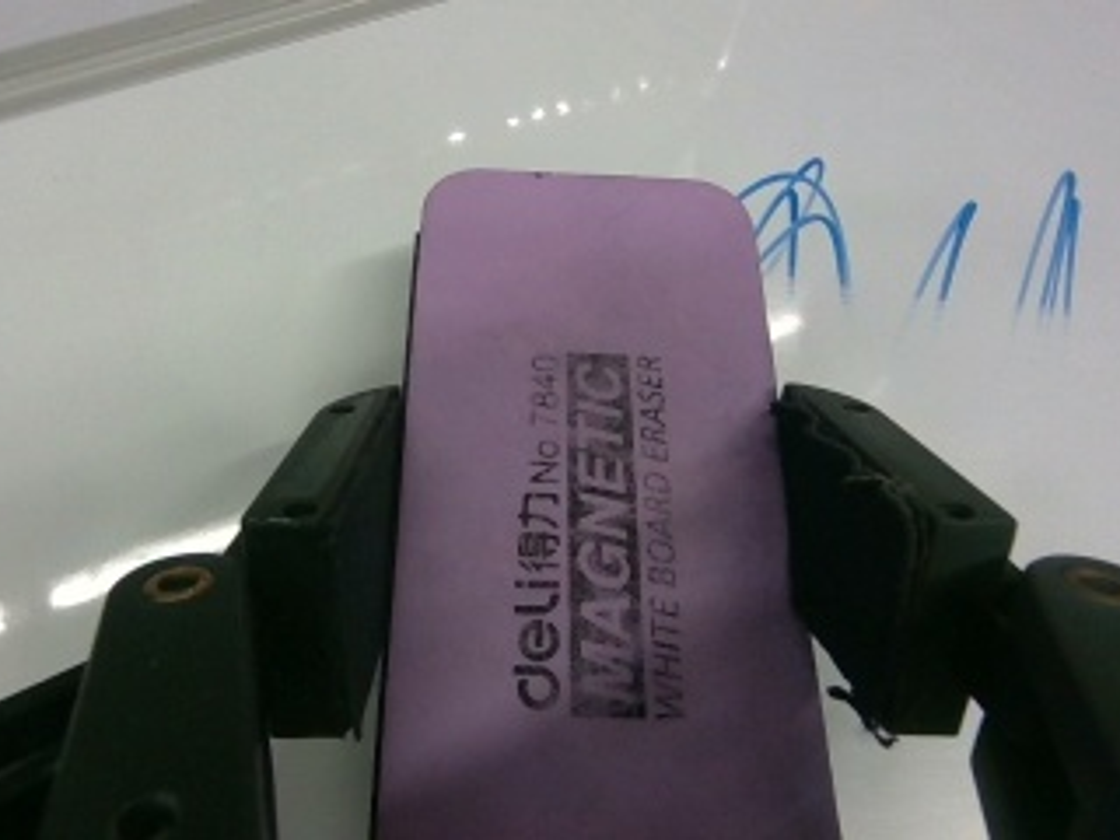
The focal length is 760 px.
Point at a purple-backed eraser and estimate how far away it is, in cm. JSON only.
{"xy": [603, 712], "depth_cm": 7.6}
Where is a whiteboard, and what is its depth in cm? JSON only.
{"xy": [92, 281], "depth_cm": 13.5}
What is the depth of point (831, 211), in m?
0.151
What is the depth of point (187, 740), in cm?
4.8
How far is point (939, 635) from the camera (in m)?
0.066
